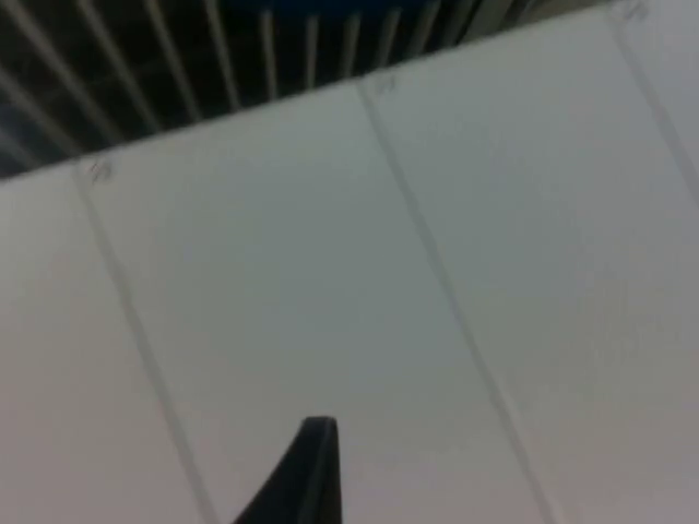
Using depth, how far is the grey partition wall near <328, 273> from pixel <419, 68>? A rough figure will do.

The grey partition wall near <328, 273> and pixel <419, 68> are 0.33 m apart.

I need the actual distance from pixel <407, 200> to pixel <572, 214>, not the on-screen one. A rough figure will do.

The real-world distance between pixel <407, 200> and pixel <572, 214> is approximately 0.23 m.

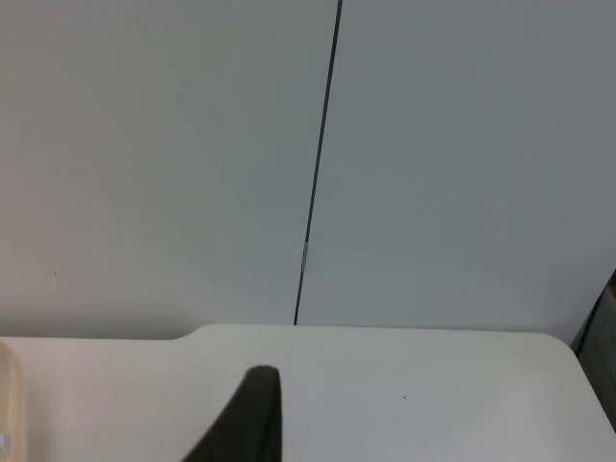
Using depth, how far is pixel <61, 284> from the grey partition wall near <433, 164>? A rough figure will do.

Pixel <61, 284> and the grey partition wall near <433, 164> are 0.45 m apart.

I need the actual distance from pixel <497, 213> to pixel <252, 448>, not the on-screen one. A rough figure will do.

The real-world distance between pixel <497, 213> and pixel <252, 448> is approximately 0.64 m.

